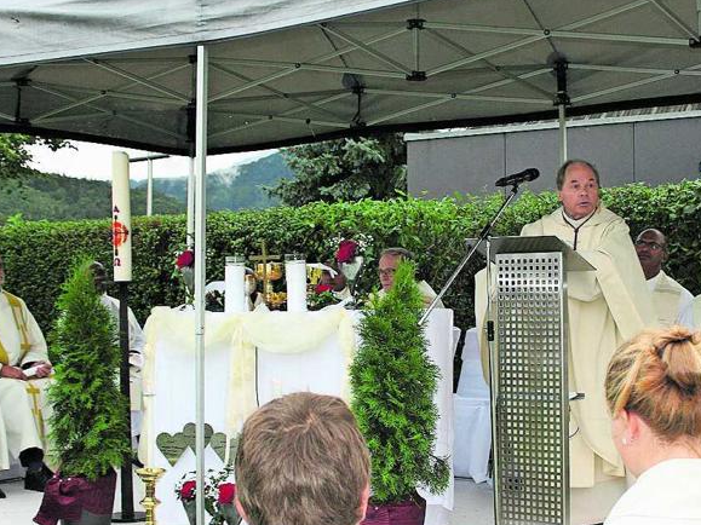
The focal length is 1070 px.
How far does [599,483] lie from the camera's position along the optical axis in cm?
538

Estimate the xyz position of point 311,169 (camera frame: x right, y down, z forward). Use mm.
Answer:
(-621, -1506, 17592)

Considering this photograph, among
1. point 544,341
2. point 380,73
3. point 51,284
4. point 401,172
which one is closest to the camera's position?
point 544,341

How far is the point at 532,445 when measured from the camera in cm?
479

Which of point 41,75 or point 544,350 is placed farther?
point 41,75

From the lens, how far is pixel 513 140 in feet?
45.9

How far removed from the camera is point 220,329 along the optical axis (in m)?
5.65

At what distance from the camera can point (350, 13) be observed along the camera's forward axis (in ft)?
13.4

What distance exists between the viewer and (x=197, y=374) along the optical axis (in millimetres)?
5005

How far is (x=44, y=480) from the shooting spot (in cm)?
723

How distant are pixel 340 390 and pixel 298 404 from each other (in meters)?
3.46

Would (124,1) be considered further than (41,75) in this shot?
No

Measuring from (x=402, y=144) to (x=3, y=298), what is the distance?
11.1m

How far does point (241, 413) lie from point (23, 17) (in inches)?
85.7

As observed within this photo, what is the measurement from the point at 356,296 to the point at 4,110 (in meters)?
3.24

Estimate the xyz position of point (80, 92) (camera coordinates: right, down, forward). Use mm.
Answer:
(-1839, -1165, 7544)

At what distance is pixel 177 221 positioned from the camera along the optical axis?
37.4 ft

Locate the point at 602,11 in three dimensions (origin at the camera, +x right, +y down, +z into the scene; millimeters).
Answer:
(1402, -1402, 5887)

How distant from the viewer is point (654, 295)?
23.0 ft

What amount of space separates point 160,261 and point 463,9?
250 inches

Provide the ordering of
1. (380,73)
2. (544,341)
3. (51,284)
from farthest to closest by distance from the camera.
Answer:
(51,284) → (380,73) → (544,341)

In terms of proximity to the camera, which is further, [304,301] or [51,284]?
[51,284]

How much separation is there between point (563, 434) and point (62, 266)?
8.57m
